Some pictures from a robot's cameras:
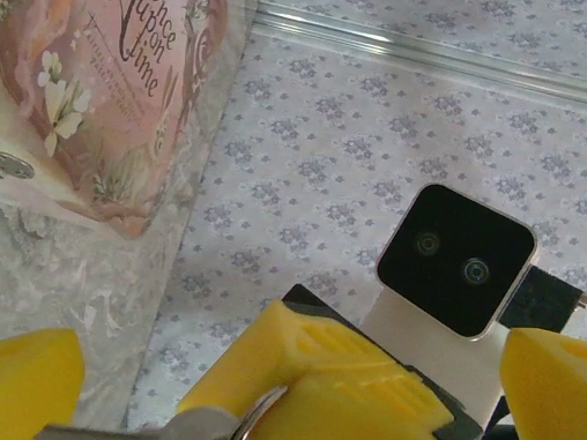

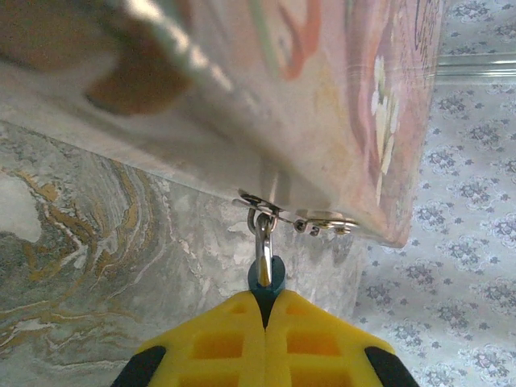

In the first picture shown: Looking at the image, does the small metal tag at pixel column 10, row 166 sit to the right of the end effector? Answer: No.
